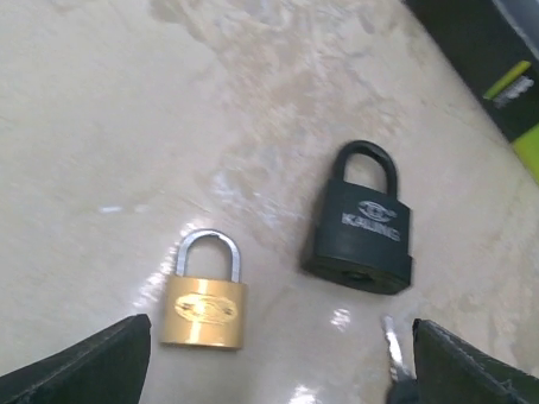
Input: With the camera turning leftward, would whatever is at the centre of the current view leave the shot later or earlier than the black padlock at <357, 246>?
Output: later
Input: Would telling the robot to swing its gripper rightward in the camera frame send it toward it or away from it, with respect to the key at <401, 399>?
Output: toward it
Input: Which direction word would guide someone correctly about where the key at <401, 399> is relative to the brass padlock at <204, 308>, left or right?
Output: right
